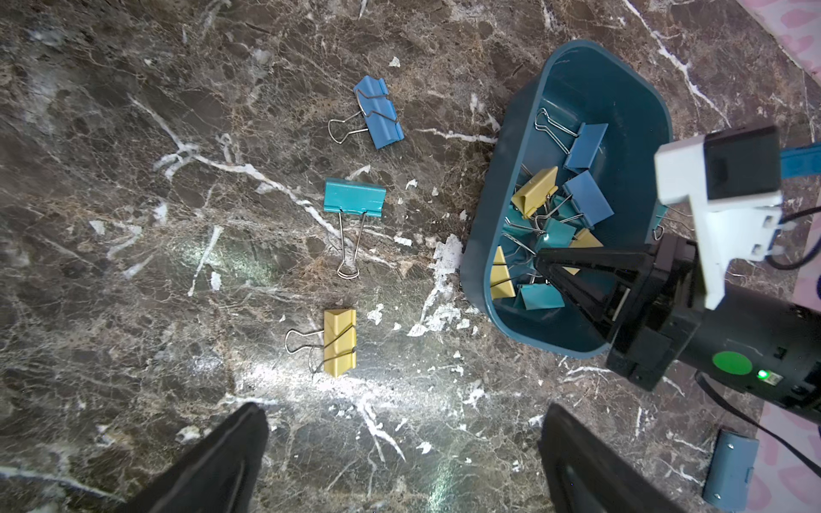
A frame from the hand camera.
The forward offset of the yellow clip at pixel <531, 196> from the gripper's fingertips along the gripper's pointing direction is twenty-one centimetres.
The separation between the fingertips and the blue clip at pixel <586, 196> measures thirty centimetres.
The gap between the jaw tips and the dark teal storage box at pixel <588, 88> is about thirty-three centimetres.
